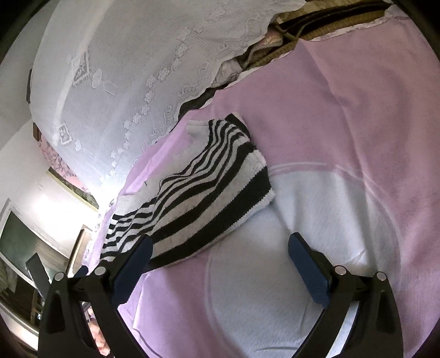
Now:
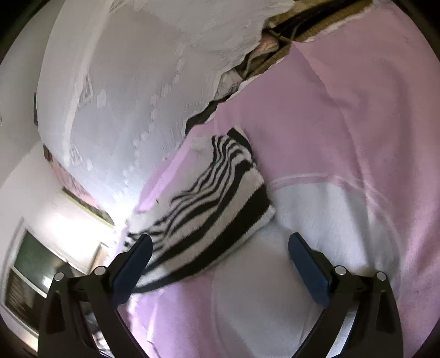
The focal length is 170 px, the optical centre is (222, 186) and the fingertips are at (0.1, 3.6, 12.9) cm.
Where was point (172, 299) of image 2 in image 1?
[160, 283]
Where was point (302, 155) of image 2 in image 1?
[301, 144]
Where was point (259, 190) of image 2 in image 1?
[262, 171]
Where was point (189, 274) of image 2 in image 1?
[181, 257]
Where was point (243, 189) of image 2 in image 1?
[245, 169]
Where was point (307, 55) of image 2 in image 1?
[312, 53]
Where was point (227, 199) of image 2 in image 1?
[227, 180]
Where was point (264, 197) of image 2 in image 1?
[266, 179]
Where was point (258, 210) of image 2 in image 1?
[259, 191]
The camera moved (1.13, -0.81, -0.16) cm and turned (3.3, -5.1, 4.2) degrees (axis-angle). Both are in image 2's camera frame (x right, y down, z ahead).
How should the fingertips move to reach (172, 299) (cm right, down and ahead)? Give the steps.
In image 1: (160, 283)
Lens distortion: too large to triangulate
Depth ≈ 15.3 cm
Right of the camera ≈ -5.5 cm
Down from the camera ≈ 12.6 cm
Offset = (right, down, depth) − fingertips = (-5.5, 12.6, 15.3) − (0.1, 3.6, 12.9) = (-5.6, 9.0, 2.4) cm
Between the fingers? no
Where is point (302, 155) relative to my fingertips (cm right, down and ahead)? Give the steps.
In image 1: (301, 144)
Lens distortion: too large to triangulate
Depth ≈ 13.7 cm
Right of the camera ≈ 7.1 cm
Down from the camera ≈ -2.8 cm
Offset = (right, down, depth) − fingertips = (7.1, -2.8, 13.7) − (0.1, 3.6, 12.9) = (7.0, -6.4, 0.8) cm
Between the fingers? no
